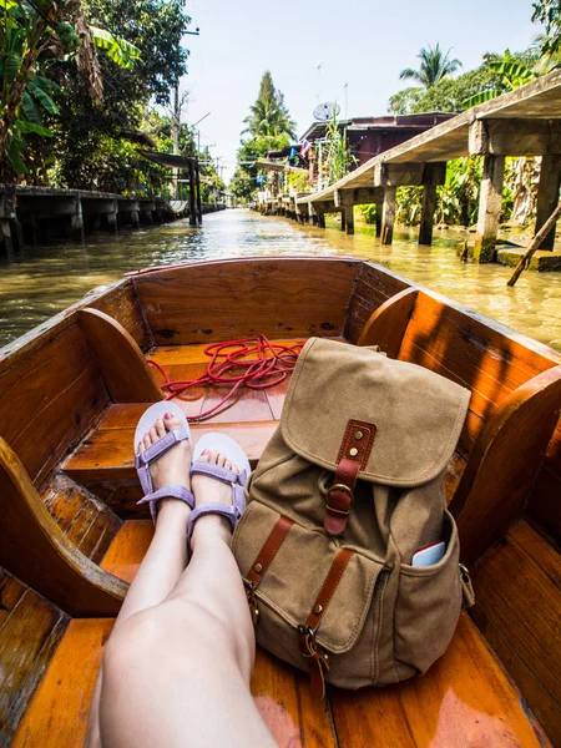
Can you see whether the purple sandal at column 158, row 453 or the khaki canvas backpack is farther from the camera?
the purple sandal
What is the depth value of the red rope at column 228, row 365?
approximately 152.8 cm
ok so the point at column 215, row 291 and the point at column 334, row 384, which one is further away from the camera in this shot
the point at column 215, row 291
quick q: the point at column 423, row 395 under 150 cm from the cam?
yes
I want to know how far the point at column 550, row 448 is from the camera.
approximately 88.0 cm
